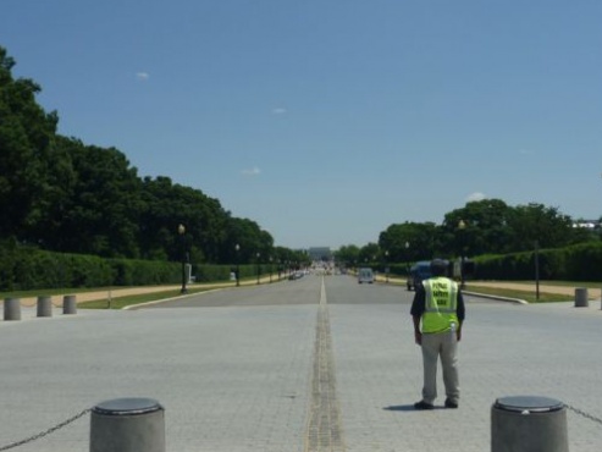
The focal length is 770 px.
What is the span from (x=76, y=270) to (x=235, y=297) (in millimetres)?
18422

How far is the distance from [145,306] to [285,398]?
2705cm

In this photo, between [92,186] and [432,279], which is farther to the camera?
[92,186]

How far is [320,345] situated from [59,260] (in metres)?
43.7

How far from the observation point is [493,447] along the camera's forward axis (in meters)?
5.60

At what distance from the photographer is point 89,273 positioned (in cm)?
6252

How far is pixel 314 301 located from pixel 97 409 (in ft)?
117

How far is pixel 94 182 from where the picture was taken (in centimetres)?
7865

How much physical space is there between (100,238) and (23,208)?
2735 centimetres

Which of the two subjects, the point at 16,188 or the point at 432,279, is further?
the point at 16,188

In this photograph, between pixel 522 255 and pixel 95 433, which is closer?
pixel 95 433

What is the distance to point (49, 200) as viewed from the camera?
60.3m

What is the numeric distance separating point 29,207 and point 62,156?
509 inches

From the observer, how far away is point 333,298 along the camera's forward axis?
43.3 meters

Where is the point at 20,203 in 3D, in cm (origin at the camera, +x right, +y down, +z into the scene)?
(-1878, -152, 5155)

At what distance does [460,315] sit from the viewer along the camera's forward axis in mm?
9443

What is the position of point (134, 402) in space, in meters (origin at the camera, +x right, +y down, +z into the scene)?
(-1.24, 1.31, 5.77)

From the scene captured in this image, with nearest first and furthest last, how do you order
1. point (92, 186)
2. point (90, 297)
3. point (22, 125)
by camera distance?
point (90, 297) < point (22, 125) < point (92, 186)

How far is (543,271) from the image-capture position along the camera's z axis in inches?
2681

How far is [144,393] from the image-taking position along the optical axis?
1077cm

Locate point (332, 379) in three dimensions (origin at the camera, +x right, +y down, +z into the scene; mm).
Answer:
(498, 2397, 12106)

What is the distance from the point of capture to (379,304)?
35.7 m

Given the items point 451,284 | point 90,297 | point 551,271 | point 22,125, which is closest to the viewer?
point 451,284
